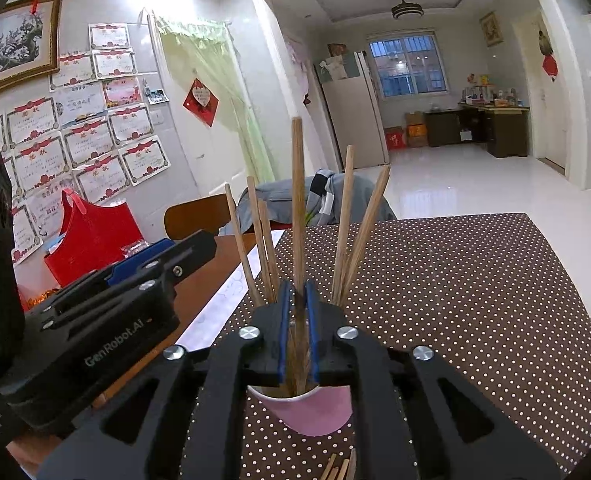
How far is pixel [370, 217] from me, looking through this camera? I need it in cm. 16.2 cm or so.
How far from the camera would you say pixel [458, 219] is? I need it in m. 0.434 m or so.
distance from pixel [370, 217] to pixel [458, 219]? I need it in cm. Around 39.9 cm, point to point.
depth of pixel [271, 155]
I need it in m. I'd estimate 2.229 m.
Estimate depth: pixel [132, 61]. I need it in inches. The camera is 33.8 in from pixel [132, 61].
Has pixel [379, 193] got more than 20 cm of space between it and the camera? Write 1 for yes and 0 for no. 0
